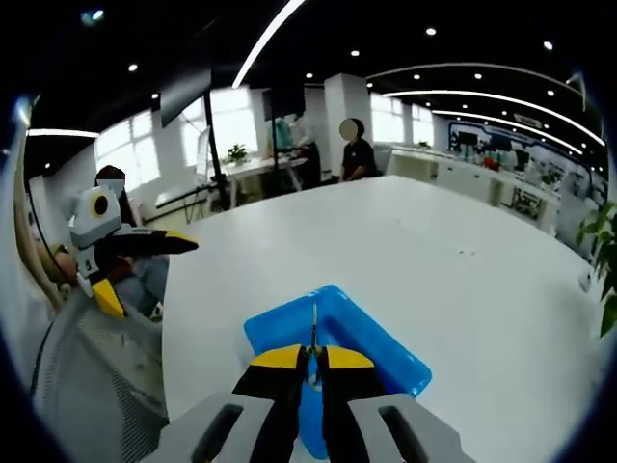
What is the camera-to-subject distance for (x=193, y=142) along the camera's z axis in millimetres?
3090

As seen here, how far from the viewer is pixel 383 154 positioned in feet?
6.154

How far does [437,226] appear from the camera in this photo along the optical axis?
19.40 inches

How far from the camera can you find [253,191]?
115.90 inches

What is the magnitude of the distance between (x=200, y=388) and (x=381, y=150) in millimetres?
2236

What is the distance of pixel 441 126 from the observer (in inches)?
189.21

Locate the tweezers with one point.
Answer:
[313,333]

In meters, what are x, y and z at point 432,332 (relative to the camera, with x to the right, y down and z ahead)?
(0.164, 0.115, 0.223)

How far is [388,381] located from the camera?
171mm

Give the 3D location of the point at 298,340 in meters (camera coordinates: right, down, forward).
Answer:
(-0.016, 0.117, 0.238)

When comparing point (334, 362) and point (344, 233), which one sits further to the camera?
point (344, 233)

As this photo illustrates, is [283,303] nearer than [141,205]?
Yes

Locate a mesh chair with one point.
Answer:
(88, 387)

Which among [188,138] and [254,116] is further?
[254,116]

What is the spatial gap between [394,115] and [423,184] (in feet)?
16.591

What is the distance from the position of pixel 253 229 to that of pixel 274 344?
39.1cm

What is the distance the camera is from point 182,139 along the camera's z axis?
2963 millimetres

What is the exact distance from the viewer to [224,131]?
10.819 ft

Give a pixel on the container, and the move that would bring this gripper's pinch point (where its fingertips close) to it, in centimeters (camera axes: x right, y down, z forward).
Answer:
(381,352), offset (6.9, 4.9, 5.9)

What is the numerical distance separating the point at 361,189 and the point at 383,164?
136.7 cm
